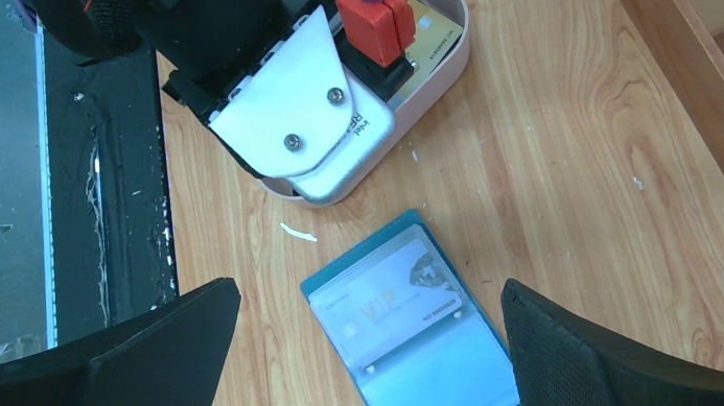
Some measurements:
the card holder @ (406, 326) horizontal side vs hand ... right
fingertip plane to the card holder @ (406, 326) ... 7 cm
